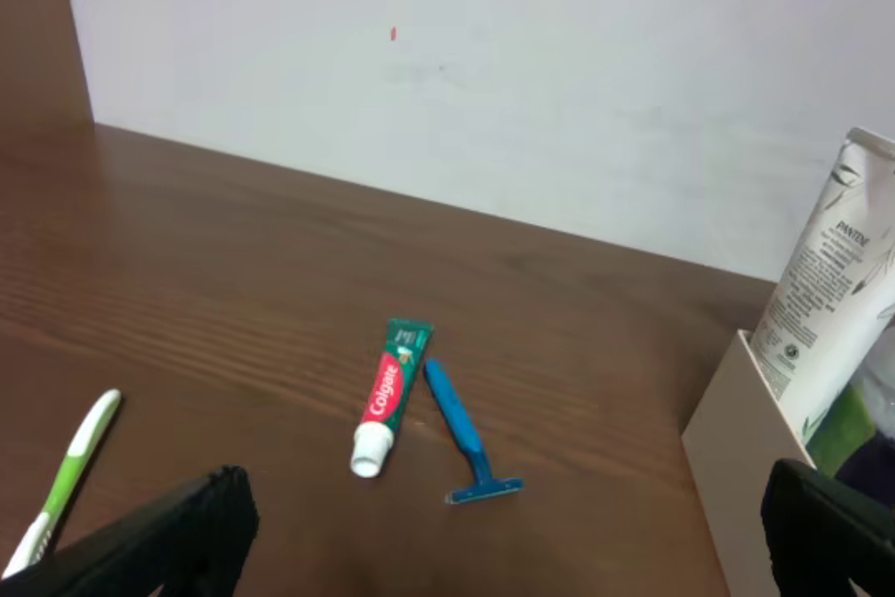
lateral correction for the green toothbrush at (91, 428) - Left.
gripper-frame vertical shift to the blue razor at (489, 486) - Down by 148 mm.
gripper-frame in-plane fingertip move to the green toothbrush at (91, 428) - Left by 208 mm and down by 108 mm.
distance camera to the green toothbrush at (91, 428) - 274 mm.
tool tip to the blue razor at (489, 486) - 209 mm.
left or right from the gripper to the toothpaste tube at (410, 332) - Left.
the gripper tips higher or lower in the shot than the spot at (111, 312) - Lower.
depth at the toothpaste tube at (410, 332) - 388 mm.
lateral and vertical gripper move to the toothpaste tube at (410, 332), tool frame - Left by 63 mm and down by 119 mm.
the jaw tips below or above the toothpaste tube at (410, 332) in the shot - Below.
